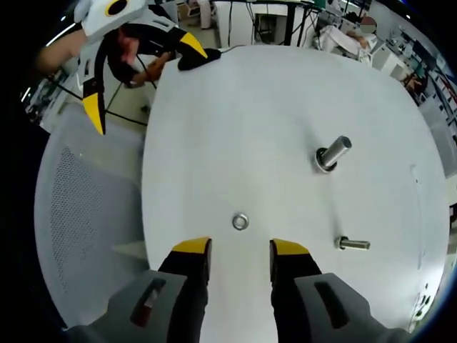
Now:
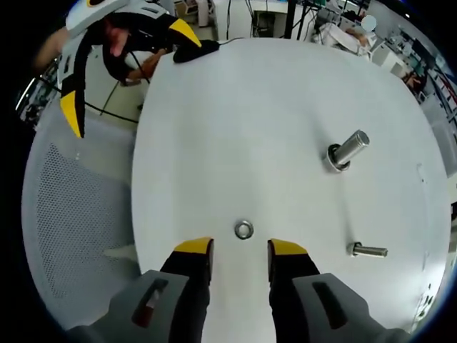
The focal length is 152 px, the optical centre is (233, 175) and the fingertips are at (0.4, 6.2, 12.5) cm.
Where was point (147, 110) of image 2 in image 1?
[155, 115]
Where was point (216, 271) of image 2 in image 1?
[214, 271]
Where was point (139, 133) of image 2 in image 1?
[147, 137]
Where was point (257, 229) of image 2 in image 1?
[252, 222]
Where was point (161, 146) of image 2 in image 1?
[169, 149]
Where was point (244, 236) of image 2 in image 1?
[241, 227]
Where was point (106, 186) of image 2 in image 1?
[117, 187]
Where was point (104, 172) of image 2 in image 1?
[116, 173]
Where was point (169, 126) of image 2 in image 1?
[176, 131]
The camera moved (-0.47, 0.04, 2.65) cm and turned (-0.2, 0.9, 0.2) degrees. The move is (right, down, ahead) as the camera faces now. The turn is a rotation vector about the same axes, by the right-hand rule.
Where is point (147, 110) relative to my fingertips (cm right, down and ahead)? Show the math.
In image 1: (155, 115)
Lens distortion: too large to triangulate
Depth ≈ 20.8 cm
Right of the camera ≈ -14.4 cm
Down from the camera ≈ -10.8 cm
Offset = (right, down, depth) − fingertips = (-14.4, -10.8, 20.8) − (0.4, 6.2, 12.5) = (-14.8, -17.0, 8.3) cm
Between the fingers? no
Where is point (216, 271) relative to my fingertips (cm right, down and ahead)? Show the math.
In image 1: (214, 271)
Lens distortion: too large to triangulate
Depth ≈ 13.3 cm
Right of the camera ≈ -1.8 cm
Down from the camera ≈ 9.9 cm
Offset = (right, down, depth) − fingertips = (-1.8, 9.9, 13.3) − (0.4, 6.2, 12.5) = (-2.2, 3.7, 0.8) cm
Between the fingers? no
